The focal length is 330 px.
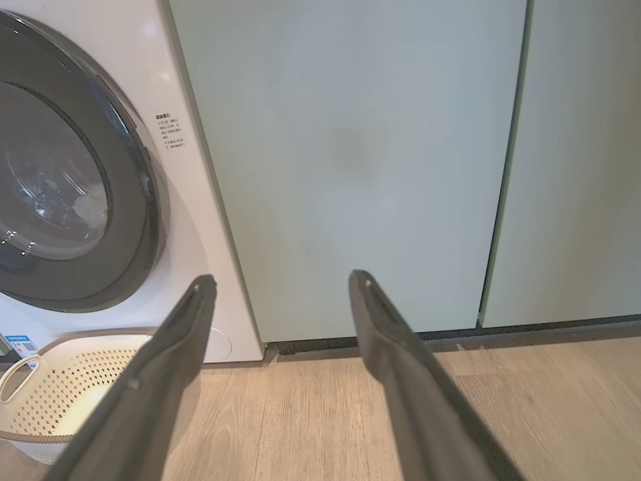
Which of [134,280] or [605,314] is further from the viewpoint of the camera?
[605,314]

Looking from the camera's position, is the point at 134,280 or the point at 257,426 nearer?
the point at 134,280

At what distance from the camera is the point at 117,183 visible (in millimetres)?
424

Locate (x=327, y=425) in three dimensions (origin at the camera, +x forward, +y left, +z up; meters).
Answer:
(0.562, -0.011, -0.320)

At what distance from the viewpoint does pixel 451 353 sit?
68.4cm

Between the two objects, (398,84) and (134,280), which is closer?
(398,84)

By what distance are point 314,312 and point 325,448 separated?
0.218m

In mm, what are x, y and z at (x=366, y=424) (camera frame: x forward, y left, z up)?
(562, -78, -314)

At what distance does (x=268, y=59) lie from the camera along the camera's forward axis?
0.385 metres

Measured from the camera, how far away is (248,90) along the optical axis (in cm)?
40.1

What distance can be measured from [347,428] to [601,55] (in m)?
0.629

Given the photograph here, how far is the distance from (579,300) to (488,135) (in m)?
0.362

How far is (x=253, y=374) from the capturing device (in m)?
0.663

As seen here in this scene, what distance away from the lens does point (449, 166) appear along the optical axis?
46.7 centimetres

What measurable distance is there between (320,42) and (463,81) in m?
0.179

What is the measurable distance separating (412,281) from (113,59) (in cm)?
53.9

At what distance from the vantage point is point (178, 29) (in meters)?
0.359

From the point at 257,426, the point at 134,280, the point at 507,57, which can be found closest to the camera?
the point at 507,57

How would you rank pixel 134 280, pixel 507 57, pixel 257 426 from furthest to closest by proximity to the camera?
pixel 257 426 > pixel 134 280 > pixel 507 57

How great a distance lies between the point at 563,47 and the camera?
1.301ft

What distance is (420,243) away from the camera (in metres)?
0.528

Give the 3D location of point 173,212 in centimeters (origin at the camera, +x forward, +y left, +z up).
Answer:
(48.1, 22.8, 4.3)

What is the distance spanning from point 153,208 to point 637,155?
2.188 ft
